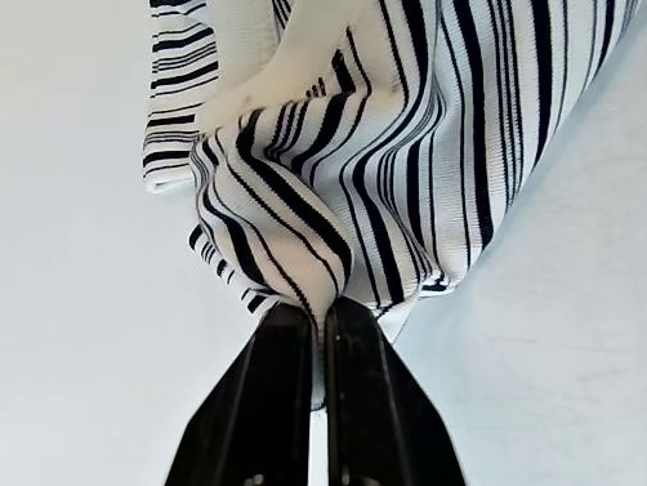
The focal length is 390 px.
### Relative to the camera, is the spot located at x=407, y=114 farther off than pixel x=175, y=119?
Nope

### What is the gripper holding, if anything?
A striped piece of fabric

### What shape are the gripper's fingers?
They are long and flat, and they taper toward narrow tips.

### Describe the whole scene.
Two black gripper fingers pinch a piece of white knit fabric with dark stripes of varying widths. The fabric is bunched and folded where it is gripped, and the rest of it extends toward the top of the view. The background is a plain, pale surface.

